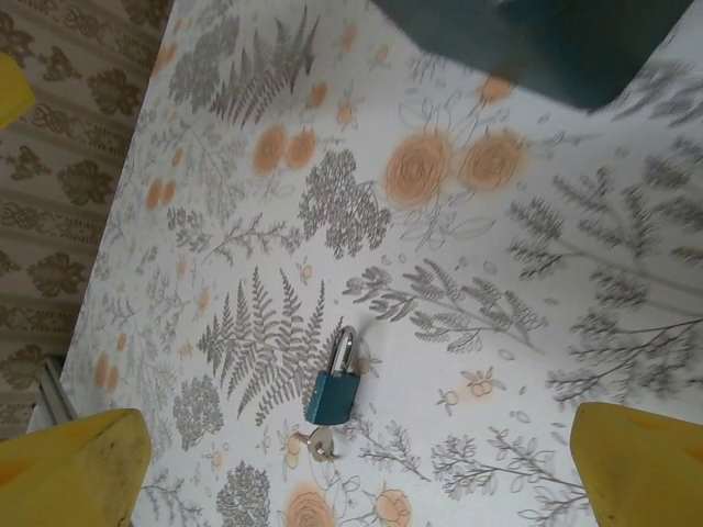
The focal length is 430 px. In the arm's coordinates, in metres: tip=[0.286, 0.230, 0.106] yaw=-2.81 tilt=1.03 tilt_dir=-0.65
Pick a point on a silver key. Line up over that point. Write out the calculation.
Silver key: pixel (320, 443)
Where the gripper would land: (530, 420)
Error right in the picture ≈ -0.101 m
Error up in the picture ≈ -0.008 m
Picture right, in the arm's axes = (cos(yaw), sin(yaw)) = (cos(-2.81), sin(-2.81)) = (-0.946, -0.326)
Picture up, in the arm's axes = (-sin(yaw), cos(yaw)) = (0.326, -0.946)
Move = error right * picture right + error up * picture up = -0.101 * (-0.946, -0.326) + (-0.008) * (0.326, -0.946) = (0.093, 0.040) m
New position = tip + move = (0.286, 0.230) + (0.093, 0.040) = (0.379, 0.270) m
Distance to move = sqrt(0.093^2 + 0.040^2) = 0.101 m
Lined up before moving (within 0.02 m)? 0.101 >= 0.02, so no
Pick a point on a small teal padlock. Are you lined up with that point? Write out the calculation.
Small teal padlock: pixel (332, 384)
Where the gripper would land: (530, 420)
Error right in the picture ≈ -0.086 m
Error up in the picture ≈ 0.018 m
Picture right, in the arm's axes = (cos(yaw), sin(yaw)) = (cos(-2.81), sin(-2.81)) = (-0.946, -0.326)
Picture up, in the arm's axes = (-sin(yaw), cos(yaw)) = (0.326, -0.946)
Move = error right * picture right + error up * picture up = -0.086 * (-0.946, -0.326) + 0.018 * (0.326, -0.946) = (0.087, 0.011) m
New position = tip + move = (0.286, 0.230) + (0.087, 0.011) = (0.373, 0.241) m
Distance to move = sqrt(0.087^2 + 0.011^2) = 0.088 m
Lined up (within 0.02 m)? 0.088 >= 0.02, so no
